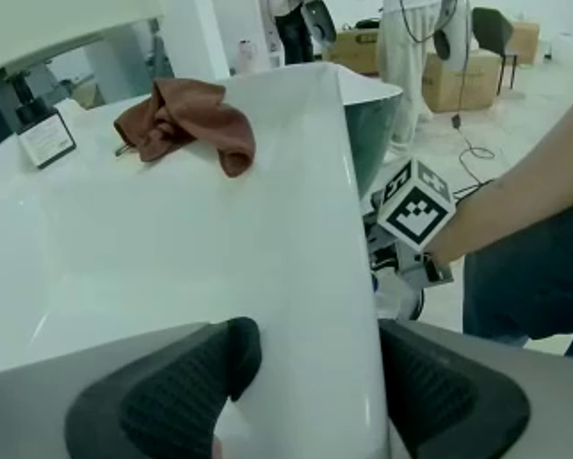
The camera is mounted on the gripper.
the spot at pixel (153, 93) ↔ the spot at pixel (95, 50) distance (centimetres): 127.9
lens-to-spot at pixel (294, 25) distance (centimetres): 210.1
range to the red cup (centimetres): red cup not found
